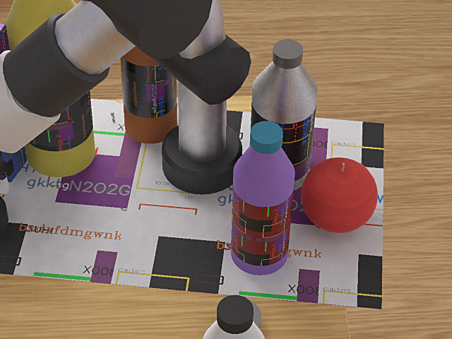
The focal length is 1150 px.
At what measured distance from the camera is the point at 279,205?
1086 mm

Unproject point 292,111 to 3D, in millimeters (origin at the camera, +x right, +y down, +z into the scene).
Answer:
(67, -58, 1149)

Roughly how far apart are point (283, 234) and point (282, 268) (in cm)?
5.3

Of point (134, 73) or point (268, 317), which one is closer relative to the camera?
point (268, 317)

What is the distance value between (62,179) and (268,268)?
255 millimetres

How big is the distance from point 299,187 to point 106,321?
0.869 ft

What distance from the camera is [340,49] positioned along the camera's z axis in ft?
8.893

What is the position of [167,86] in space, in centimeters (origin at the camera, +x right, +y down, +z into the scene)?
(-6.3, -8.9, 123.2)

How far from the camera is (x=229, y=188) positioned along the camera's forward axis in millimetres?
1239

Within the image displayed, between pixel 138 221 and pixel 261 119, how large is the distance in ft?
0.557

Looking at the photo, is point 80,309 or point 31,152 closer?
point 80,309

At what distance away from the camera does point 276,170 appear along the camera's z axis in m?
1.064

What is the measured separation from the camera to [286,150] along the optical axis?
1.189 m

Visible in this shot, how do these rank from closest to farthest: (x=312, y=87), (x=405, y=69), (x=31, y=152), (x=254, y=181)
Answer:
(x=254, y=181), (x=312, y=87), (x=31, y=152), (x=405, y=69)

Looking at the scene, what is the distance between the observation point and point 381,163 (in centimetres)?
126.9

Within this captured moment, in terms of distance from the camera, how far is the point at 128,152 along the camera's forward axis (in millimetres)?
1273

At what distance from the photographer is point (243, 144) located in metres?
1.286

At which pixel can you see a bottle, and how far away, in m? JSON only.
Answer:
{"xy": [288, 104], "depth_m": 1.146}
